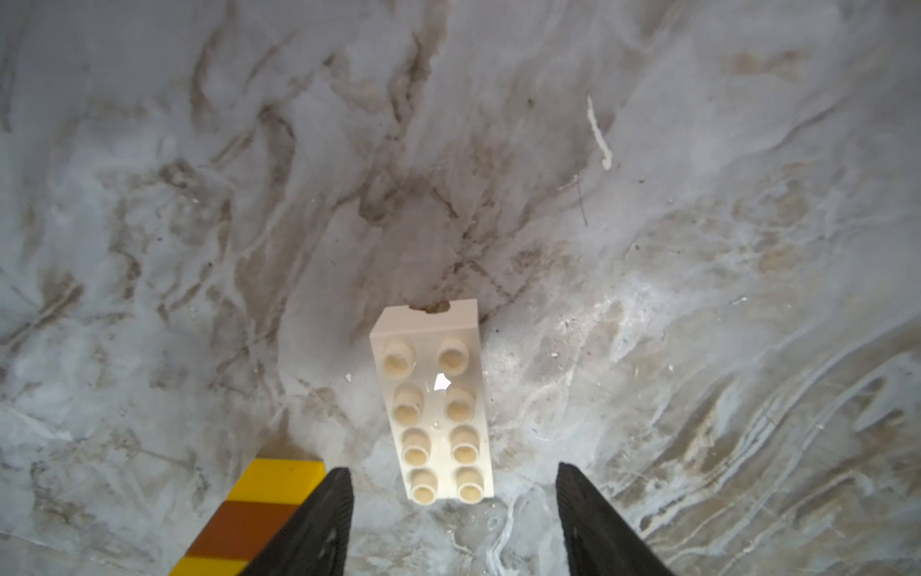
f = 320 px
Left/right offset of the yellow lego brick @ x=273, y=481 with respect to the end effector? left 74 millimetres
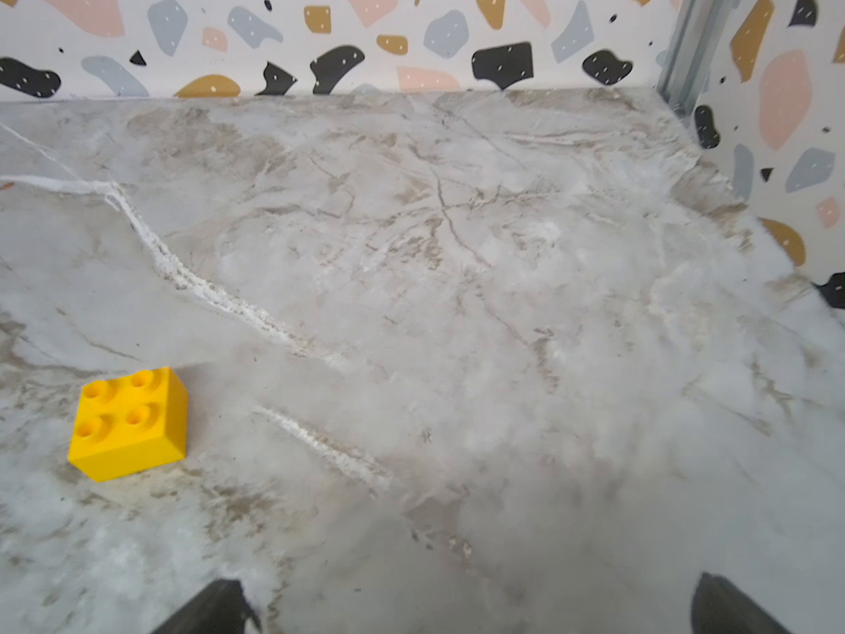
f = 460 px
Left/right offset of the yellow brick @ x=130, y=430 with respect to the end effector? left 129 millimetres
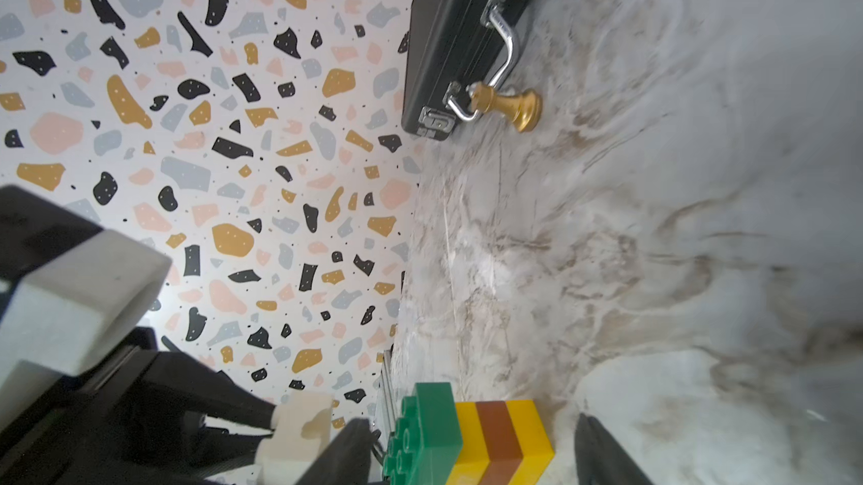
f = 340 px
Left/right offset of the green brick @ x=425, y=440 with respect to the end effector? left 23 millimetres
